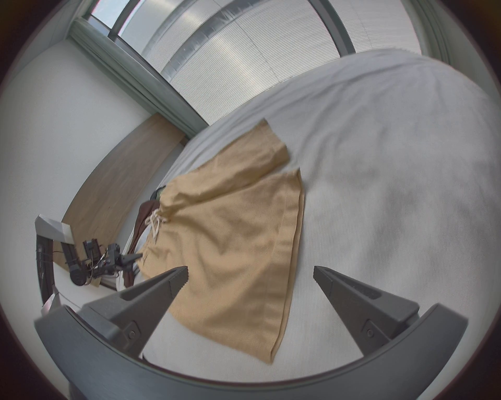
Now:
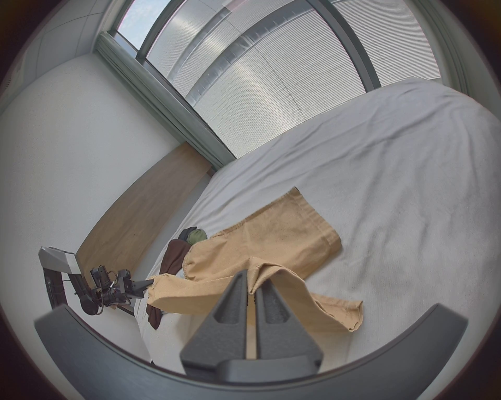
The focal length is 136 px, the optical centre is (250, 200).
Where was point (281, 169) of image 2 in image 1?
[246, 120]
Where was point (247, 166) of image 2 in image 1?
[219, 126]
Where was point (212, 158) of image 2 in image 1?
[184, 127]
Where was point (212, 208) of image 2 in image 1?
[182, 168]
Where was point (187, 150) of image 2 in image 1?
[159, 121]
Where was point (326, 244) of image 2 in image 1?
[272, 153]
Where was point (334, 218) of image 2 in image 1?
[287, 138]
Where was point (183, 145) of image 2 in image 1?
[155, 116]
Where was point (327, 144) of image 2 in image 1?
[292, 93]
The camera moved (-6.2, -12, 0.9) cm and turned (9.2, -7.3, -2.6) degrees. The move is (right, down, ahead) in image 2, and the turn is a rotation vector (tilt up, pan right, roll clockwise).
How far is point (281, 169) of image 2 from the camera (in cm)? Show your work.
In image 1: (246, 120)
Lens distortion: too large to triangulate
Depth by eye ~ 55.5 cm
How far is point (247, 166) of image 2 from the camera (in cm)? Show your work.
In image 1: (219, 126)
Lens distortion: too large to triangulate
Depth by eye ~ 89.8 cm
